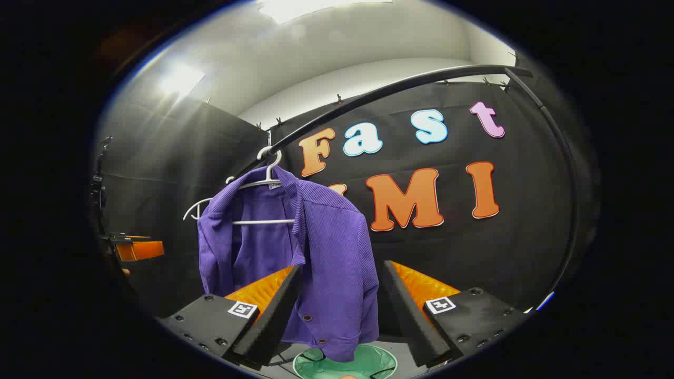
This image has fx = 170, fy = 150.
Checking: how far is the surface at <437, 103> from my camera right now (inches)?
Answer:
Roughly 32.5 in from the viewpoint.
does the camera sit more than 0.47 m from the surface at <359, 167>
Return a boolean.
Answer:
True
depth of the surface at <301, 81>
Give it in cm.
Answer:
Maybe 168.0 cm.
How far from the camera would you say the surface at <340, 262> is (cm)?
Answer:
The camera is 30.8 cm from the surface at <340, 262>.
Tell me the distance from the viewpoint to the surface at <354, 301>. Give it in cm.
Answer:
Approximately 28.1 cm.
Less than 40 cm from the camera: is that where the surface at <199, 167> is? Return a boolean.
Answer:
False
